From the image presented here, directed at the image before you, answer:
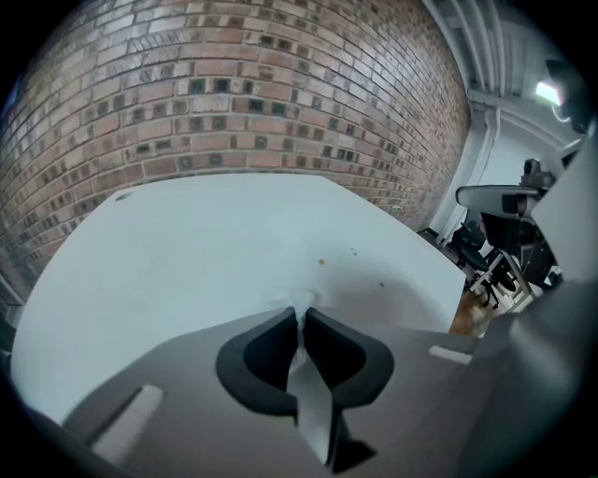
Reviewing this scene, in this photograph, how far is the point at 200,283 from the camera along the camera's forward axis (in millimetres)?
120

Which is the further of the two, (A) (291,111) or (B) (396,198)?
(B) (396,198)

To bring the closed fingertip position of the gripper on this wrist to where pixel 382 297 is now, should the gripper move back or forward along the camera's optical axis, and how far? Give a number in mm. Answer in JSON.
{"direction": "forward", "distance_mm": 26}

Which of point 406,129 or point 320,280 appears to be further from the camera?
point 406,129

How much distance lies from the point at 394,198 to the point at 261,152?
1079 millimetres

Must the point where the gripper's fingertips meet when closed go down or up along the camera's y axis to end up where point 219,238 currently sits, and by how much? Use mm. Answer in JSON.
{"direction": "up", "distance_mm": 53}

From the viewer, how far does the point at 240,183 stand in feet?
1.186

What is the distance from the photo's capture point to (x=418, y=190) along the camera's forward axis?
1.135 meters

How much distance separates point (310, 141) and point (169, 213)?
0.528 metres

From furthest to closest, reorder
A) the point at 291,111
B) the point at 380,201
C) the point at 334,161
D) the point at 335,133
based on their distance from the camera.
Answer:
the point at 380,201
the point at 334,161
the point at 335,133
the point at 291,111

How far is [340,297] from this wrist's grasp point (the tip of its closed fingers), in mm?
42

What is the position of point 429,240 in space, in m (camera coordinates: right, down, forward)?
(2.316, 0.034, 1.951)

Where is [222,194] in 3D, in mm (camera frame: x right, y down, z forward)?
(-170, -99, 289)

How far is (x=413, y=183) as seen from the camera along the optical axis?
3.322 feet

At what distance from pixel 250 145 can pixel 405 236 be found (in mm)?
527

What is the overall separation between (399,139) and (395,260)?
933 millimetres

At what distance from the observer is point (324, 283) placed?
0.145 m

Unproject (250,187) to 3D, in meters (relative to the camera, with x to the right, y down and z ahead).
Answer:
(-0.124, -0.135, 0.348)

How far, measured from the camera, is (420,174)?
0.988 metres

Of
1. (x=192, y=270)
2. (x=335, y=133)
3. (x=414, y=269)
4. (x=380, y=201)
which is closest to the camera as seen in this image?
(x=192, y=270)

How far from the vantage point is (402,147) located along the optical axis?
702mm

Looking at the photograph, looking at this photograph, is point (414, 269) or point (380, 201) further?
point (380, 201)

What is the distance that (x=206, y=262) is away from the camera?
141 mm

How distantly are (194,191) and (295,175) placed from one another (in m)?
0.363

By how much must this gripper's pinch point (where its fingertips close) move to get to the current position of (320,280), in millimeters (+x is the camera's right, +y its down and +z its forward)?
(16, -8, 37)

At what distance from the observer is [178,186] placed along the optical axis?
1.005ft

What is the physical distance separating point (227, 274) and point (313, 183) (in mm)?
418
